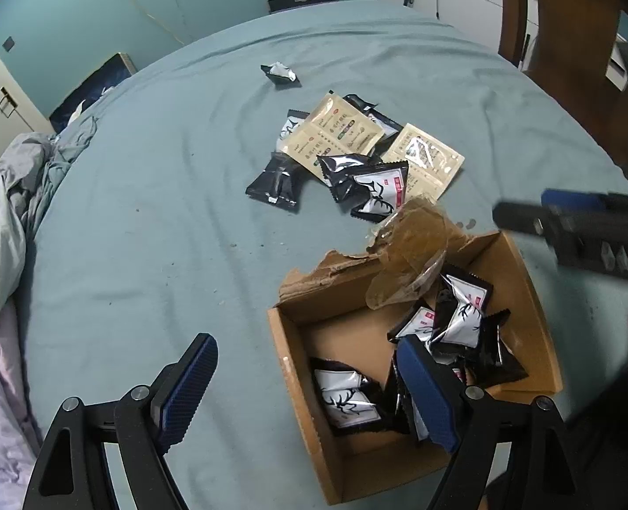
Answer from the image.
Of the teal bed sheet near column 157, row 227 and point column 460, row 389, which lies nearer to the camera?
Answer:
Comparing how far the teal bed sheet near column 157, row 227 and point column 460, row 389 are from the camera, the nearer is point column 460, row 389.
Which of point column 369, row 331 and point column 419, row 102 is the camera farther from?
Answer:
Of point column 369, row 331 and point column 419, row 102, the more remote from the camera is point column 419, row 102.
Estimate the camera's range to point column 415, row 272.
Answer:
Point column 415, row 272 is at a depth of 16.1 cm.
